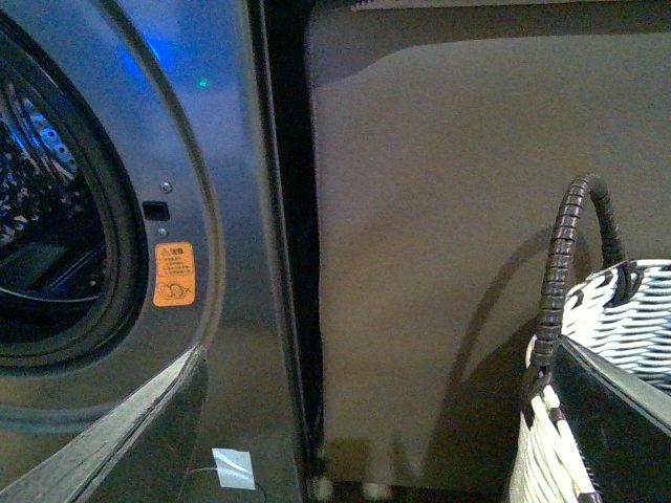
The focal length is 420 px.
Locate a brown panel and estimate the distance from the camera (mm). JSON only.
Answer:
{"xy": [451, 240], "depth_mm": 324}

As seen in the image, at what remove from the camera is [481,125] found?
0.906 ft

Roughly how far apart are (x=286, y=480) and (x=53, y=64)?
0.46 meters

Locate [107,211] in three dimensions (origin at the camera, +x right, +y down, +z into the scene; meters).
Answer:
(-0.174, -0.035, 0.317)

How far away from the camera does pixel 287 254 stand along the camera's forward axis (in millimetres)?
337

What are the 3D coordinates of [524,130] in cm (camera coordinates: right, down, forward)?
(12.6, -8.4, 27.6)

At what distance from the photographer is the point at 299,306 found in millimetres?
372

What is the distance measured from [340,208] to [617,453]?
0.26 m

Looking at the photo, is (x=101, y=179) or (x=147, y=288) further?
(x=147, y=288)

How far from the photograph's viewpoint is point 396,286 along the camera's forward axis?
1.157 feet

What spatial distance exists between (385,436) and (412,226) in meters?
0.26

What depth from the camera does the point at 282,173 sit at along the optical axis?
305 mm

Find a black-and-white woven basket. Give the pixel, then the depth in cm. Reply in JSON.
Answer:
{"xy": [627, 327], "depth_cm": 33.4}

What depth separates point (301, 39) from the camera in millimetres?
268

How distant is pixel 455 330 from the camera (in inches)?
14.64

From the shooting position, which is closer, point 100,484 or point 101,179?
point 100,484

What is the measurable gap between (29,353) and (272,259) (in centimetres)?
28.9

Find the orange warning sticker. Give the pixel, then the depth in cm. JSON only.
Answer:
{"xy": [173, 275], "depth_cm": 34.3}

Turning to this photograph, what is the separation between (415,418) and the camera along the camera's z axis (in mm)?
439

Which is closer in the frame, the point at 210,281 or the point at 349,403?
the point at 210,281
